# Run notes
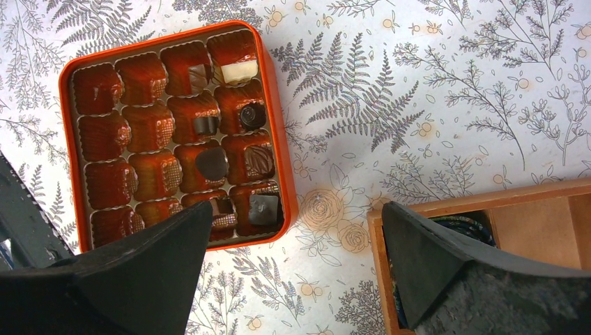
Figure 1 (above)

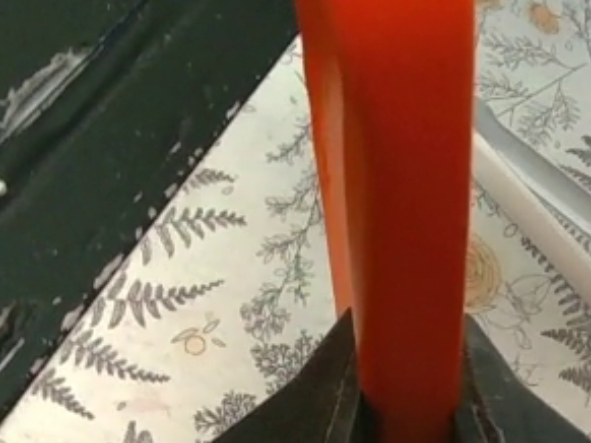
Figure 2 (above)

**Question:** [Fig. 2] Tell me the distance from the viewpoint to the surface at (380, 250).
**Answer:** I'd say 8.2cm.

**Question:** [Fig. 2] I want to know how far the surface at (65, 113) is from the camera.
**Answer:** 36.0cm or so.

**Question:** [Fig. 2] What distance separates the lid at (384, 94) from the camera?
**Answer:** 6.9cm from the camera.

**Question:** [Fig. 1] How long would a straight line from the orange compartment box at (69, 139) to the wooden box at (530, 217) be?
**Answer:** Estimated: 41.2cm.

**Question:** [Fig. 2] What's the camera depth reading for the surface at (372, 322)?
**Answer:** It's about 8.9cm away.

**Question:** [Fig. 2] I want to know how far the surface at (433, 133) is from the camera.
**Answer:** 7.2cm or so.

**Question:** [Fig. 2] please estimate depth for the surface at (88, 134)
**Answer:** It's 35.7cm away.

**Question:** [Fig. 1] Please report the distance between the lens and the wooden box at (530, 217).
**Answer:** About 26.5cm from the camera.

